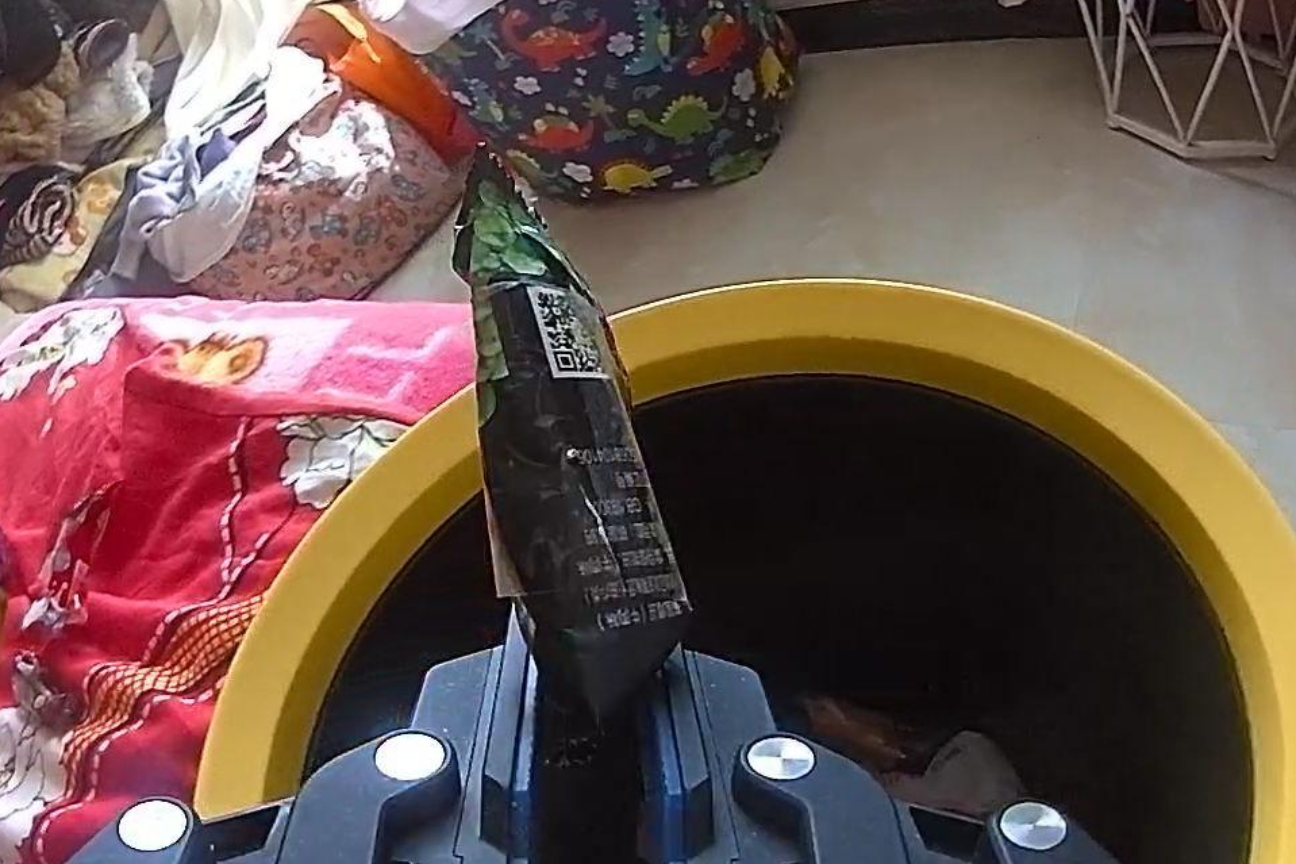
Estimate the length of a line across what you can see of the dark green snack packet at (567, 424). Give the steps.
Actual span ≈ 1.9 cm
Edge pixels: (481, 449), (628, 408)
Span in the image = √((628 - 481)² + (449 - 408)²) = 153 px
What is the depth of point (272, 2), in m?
1.54
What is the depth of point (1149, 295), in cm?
76.5
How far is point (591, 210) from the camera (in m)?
1.37
